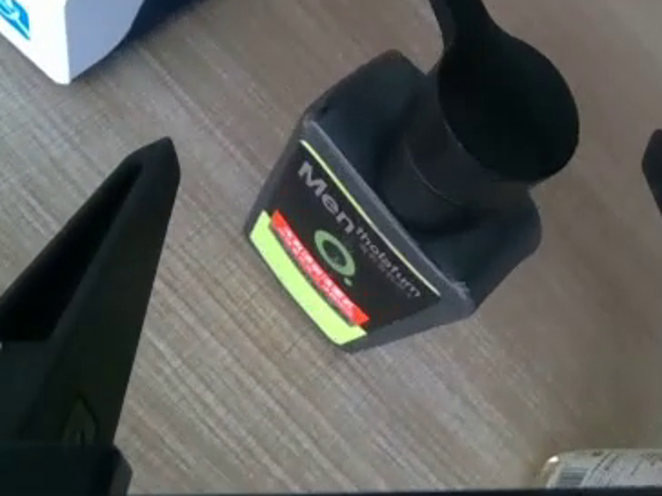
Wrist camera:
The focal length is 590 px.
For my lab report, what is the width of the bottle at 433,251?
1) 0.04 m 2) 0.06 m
2) 0.06 m
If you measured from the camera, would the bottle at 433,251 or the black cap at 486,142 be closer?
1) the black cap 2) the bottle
1) the black cap
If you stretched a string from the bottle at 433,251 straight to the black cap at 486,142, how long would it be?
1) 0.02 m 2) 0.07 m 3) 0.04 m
3) 0.04 m
